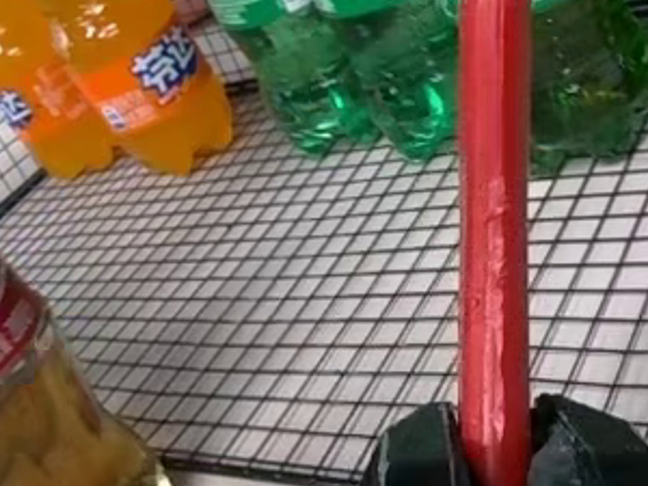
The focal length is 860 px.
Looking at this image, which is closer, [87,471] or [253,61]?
[87,471]

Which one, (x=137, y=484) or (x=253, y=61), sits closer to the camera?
(x=137, y=484)

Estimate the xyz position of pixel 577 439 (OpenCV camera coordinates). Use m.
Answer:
(0.024, 0.019, 0.079)

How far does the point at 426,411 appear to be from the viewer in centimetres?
9.0

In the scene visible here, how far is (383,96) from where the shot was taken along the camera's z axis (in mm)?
353

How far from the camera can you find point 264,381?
0.942 feet

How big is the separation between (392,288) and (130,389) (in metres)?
0.106

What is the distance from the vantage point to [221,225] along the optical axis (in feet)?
1.298

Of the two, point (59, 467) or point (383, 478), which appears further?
point (59, 467)

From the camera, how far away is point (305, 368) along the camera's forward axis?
283 millimetres

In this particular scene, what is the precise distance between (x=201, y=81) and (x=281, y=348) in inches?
7.77

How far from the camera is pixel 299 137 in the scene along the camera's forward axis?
1.330 feet

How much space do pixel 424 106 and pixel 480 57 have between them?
0.853 ft

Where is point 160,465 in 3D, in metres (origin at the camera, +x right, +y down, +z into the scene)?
(-0.050, 0.068, 0.260)

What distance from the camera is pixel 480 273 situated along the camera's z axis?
3.49 inches

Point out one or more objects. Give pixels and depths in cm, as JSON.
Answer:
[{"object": "handle", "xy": [495, 158], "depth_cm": 9.1}]

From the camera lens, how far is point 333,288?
31.2 centimetres

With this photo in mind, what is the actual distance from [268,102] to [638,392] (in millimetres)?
243
